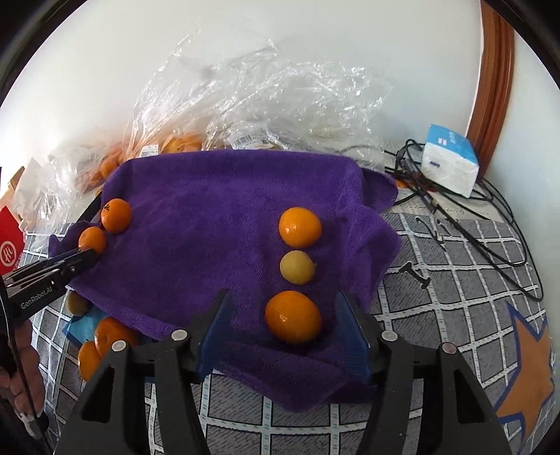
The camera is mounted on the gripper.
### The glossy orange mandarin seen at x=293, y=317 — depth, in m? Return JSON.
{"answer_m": 0.119}

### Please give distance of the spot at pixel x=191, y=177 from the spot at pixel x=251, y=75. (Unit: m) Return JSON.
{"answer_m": 0.186}

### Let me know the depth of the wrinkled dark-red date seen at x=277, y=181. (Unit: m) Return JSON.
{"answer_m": null}

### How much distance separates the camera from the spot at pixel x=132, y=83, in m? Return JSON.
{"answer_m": 0.262}

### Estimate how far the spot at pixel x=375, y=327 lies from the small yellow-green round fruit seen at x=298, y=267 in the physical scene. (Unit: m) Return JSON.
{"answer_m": 0.078}

